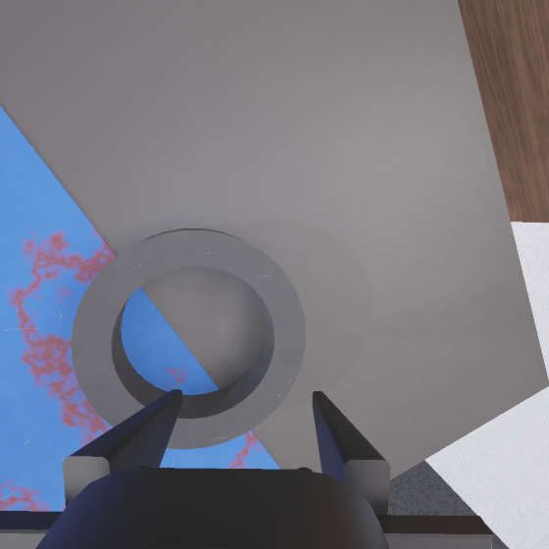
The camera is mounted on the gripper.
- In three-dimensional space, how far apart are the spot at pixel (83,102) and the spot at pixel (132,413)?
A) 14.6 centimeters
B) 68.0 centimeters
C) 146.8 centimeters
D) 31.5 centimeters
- A
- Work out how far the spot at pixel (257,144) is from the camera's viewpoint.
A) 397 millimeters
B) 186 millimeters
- B
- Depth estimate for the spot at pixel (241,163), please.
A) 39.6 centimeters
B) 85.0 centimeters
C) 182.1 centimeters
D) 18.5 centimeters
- D
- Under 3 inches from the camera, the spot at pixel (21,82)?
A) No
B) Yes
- A
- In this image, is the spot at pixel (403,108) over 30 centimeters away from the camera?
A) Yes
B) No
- B
